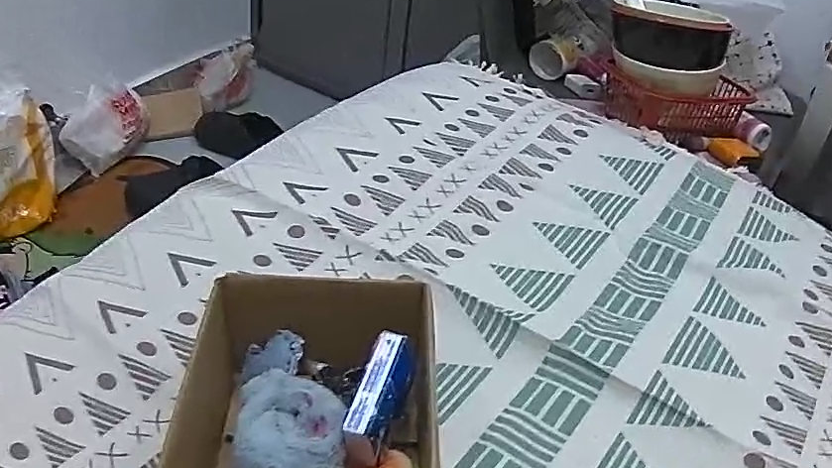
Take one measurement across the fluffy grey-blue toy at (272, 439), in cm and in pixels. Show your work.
Real span ≈ 6.8 cm
Edge pixels: (233, 439), (342, 439)
Span in the image = 342 - 233 = 109 px
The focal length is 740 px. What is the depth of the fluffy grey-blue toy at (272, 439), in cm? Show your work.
Distance = focal length · real span / span in the image = 740 · 6.8 / 109 = 46.2 cm
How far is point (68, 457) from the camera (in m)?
0.499
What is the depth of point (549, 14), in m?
1.011
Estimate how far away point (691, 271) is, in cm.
68.0
